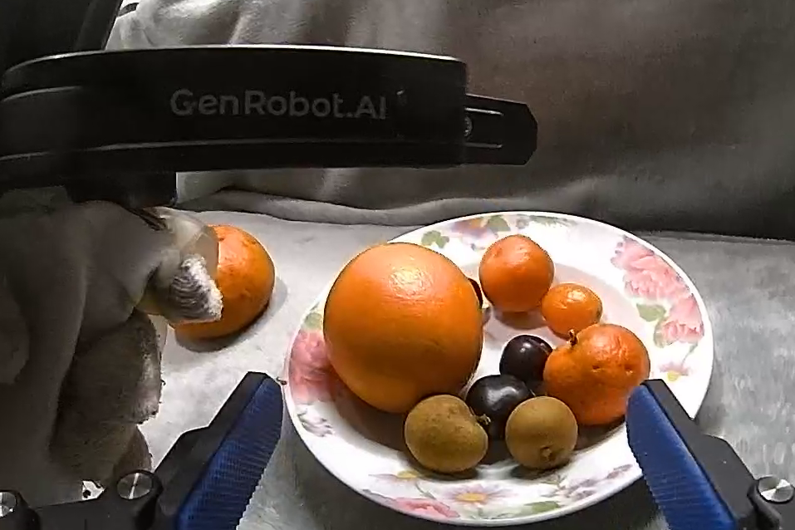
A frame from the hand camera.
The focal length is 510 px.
| the orange at (403,319) breadth | 62 millimeters. |
| distance from the floral plate at (643,289) to the orange at (403,319) | 115 millimeters. |
| less depth (the orange at (403,319) vs the floral plate) | The orange. |
